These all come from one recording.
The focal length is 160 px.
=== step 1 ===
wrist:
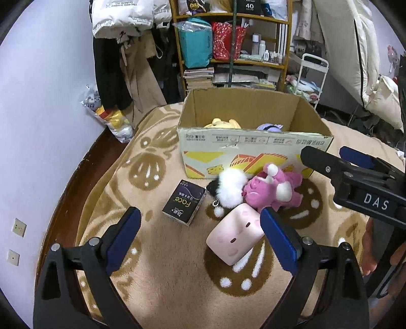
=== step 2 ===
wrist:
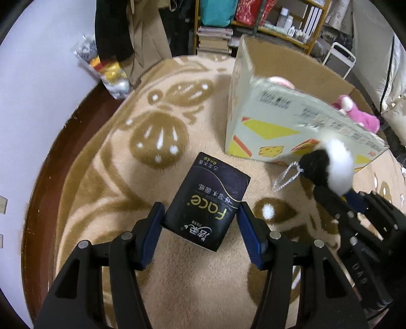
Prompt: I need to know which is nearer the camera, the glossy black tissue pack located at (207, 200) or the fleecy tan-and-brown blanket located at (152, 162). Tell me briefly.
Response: The closer one is the glossy black tissue pack.

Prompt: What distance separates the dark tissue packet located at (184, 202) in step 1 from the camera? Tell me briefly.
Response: Maybe 23.1 cm.

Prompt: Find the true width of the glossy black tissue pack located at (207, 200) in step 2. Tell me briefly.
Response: The glossy black tissue pack located at (207, 200) in step 2: about 4.6 cm.

